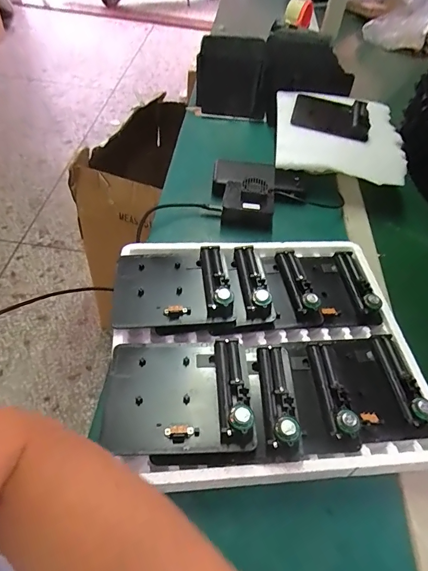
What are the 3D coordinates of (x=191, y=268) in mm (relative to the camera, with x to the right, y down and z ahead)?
(-28, -21, 455)

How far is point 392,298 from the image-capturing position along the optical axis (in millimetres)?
515

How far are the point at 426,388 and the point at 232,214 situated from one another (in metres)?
0.35

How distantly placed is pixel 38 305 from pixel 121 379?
1084 mm

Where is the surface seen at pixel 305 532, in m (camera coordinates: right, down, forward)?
(0.080, 0.216, 0.323)

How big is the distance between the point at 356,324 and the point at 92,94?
2.54 meters

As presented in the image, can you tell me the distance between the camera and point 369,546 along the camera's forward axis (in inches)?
12.24

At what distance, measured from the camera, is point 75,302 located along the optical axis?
132.6 cm

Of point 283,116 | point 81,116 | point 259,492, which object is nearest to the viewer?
point 259,492

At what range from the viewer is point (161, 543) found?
18.2cm

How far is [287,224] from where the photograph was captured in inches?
23.31

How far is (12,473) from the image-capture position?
0.639 ft

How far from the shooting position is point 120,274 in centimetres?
44.4

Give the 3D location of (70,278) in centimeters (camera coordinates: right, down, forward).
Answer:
(-54.2, -2.6, 139.9)

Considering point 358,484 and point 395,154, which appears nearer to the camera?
point 358,484

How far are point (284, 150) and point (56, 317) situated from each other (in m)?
0.99

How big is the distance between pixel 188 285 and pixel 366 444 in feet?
0.80

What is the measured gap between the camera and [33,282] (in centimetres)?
138.0

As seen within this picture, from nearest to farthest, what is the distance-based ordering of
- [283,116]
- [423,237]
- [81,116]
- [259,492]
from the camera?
[259,492] → [423,237] → [283,116] → [81,116]

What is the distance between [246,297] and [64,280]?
113.8 centimetres

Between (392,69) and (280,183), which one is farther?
(392,69)

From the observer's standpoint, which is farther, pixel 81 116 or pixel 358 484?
pixel 81 116

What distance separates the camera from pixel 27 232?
1519 millimetres
